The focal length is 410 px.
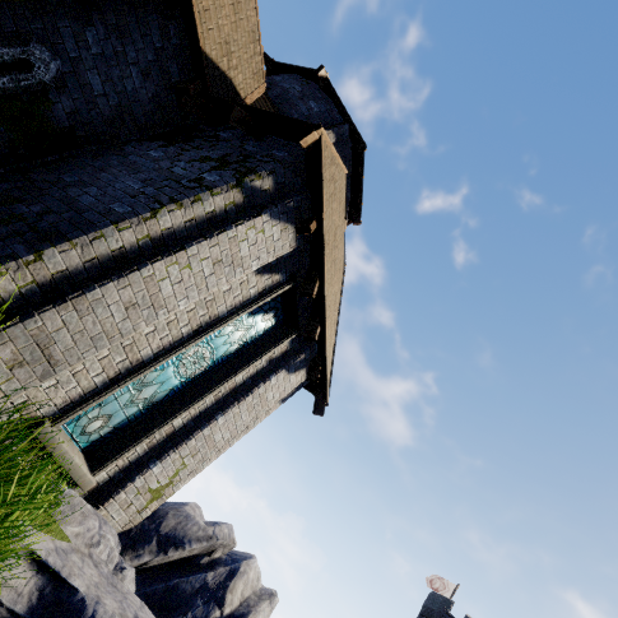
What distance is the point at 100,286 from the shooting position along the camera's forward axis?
5.66 meters

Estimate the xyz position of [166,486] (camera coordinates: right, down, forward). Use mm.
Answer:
(-2856, 3593, 8218)

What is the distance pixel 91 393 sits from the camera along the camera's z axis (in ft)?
21.1

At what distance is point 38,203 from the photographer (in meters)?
6.23

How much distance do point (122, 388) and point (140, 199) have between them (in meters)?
2.89

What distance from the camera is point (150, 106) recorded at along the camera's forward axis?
27.7ft

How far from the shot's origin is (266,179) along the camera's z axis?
23.6 feet

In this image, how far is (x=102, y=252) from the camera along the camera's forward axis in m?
5.71

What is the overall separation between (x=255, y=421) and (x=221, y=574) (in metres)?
3.58

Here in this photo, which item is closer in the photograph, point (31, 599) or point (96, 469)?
point (31, 599)

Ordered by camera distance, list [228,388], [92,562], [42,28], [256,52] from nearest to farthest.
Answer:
1. [92,562]
2. [42,28]
3. [228,388]
4. [256,52]

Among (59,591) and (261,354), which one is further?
(261,354)

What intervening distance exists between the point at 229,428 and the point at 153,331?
10.6 feet

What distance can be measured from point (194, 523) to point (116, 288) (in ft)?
20.2

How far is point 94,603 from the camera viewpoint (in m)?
4.89

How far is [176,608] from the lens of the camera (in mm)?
8284

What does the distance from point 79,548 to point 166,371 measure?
115 inches

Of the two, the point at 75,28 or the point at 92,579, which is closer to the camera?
the point at 92,579

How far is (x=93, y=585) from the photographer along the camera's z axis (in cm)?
523

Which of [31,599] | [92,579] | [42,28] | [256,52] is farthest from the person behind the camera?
[256,52]

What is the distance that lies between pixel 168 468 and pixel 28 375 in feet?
11.7

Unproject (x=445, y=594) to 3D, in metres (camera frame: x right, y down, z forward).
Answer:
(11.98, 25.20, 32.97)

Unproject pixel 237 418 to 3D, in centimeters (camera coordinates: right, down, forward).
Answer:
(-156, 246, 904)
